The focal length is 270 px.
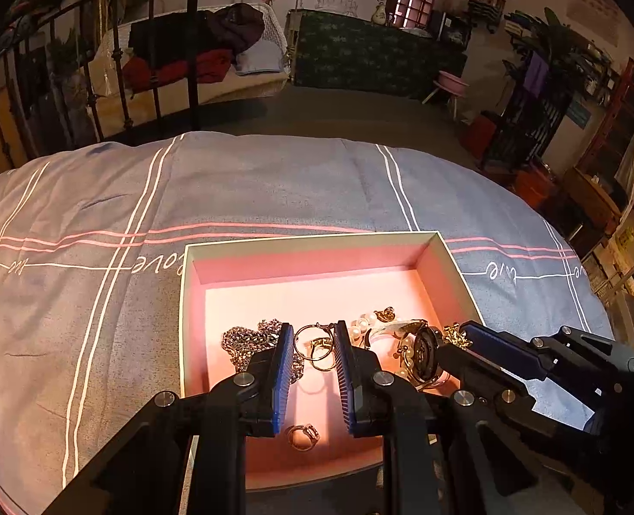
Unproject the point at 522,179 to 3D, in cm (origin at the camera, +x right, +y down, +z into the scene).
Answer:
(151.2, -58.1, 145.4)

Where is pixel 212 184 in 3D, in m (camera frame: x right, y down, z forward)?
(-0.119, -0.083, 0.277)

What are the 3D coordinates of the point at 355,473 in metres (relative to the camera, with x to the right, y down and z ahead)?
(0.025, 0.141, 0.129)

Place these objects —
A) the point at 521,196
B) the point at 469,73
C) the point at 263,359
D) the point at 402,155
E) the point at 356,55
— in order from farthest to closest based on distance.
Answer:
1. the point at 469,73
2. the point at 356,55
3. the point at 521,196
4. the point at 402,155
5. the point at 263,359

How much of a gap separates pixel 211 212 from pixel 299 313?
0.142 m

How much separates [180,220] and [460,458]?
0.282 m

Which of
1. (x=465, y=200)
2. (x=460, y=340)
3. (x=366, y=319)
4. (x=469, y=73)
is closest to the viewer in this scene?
(x=460, y=340)

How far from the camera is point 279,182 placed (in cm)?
29.2

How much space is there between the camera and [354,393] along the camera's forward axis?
0.073 m

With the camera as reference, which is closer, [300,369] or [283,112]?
[300,369]

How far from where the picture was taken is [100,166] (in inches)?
11.46

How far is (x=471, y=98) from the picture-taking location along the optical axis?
2.155 m

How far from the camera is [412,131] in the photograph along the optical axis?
171.1cm

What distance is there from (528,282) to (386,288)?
21.7cm

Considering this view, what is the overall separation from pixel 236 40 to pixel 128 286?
1478 millimetres

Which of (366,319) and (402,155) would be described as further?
(402,155)

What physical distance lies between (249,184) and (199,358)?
0.198 m

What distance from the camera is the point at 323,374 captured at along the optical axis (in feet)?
0.565

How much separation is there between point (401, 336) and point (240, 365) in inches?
4.79

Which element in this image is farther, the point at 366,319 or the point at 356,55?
the point at 356,55

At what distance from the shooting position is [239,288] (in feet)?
0.661

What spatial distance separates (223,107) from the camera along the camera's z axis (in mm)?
1474

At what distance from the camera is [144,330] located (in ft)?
0.567
